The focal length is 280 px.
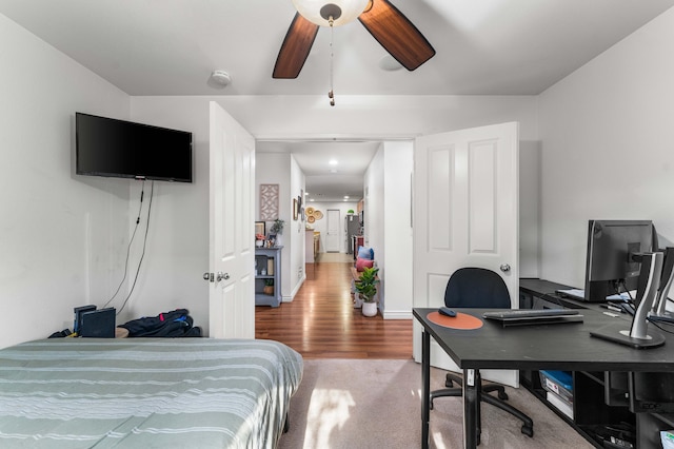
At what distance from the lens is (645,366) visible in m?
0.95

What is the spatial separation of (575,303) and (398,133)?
183cm

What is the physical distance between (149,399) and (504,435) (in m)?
1.92

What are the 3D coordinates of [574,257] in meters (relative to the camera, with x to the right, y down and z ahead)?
(1.85, 0.26, 2.19)

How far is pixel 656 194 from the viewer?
1660mm

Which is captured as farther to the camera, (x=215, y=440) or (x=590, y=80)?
(x=590, y=80)

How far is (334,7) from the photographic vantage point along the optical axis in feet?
3.59

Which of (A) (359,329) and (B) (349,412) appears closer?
(B) (349,412)

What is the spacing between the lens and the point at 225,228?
2104 mm

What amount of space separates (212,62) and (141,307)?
7.33 feet

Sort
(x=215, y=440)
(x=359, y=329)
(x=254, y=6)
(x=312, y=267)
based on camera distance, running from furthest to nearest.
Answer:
(x=312, y=267) → (x=359, y=329) → (x=254, y=6) → (x=215, y=440)

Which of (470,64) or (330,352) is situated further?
(330,352)

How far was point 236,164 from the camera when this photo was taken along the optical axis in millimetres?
2287

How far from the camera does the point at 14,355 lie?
148 centimetres

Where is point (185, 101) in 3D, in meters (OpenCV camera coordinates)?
(-1.42, -1.15, 2.64)

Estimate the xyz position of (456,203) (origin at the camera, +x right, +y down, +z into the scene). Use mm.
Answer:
(1009, -173, 2375)

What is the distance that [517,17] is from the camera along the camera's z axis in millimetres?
1629

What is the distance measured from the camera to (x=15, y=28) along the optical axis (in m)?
1.71

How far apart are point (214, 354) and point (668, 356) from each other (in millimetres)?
1880

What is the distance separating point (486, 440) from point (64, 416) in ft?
6.69

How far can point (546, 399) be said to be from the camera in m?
1.97

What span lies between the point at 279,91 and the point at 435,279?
218 centimetres

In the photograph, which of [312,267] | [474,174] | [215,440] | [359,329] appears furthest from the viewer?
[312,267]
